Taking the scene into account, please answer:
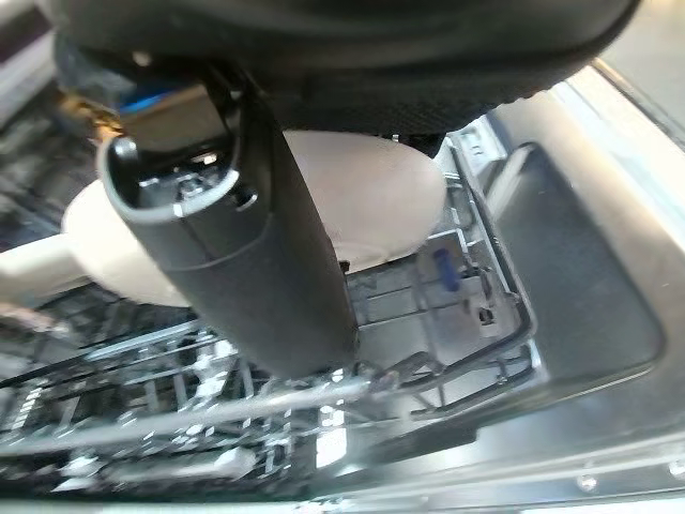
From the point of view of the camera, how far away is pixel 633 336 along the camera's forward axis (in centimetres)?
15.2

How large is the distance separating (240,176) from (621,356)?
7.47 inches

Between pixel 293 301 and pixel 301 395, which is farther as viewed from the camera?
pixel 301 395

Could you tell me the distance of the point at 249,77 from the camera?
51 mm

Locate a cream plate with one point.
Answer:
[375, 205]

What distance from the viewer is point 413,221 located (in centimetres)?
12.2

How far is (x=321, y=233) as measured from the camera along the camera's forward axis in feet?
0.25

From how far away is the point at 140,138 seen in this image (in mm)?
50

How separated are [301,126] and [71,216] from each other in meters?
0.13

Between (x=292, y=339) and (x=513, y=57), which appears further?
(x=292, y=339)

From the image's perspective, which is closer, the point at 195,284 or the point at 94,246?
the point at 195,284

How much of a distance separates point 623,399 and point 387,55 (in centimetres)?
18.7

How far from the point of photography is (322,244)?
2.98 inches

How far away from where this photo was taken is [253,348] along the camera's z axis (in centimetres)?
8.1

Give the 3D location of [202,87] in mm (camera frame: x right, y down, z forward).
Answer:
(-19, -25, 45)

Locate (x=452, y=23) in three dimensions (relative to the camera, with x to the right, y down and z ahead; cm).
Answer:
(1.5, -3.2, 4.3)

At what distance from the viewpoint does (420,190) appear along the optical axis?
0.12 meters

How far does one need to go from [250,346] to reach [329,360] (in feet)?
0.09
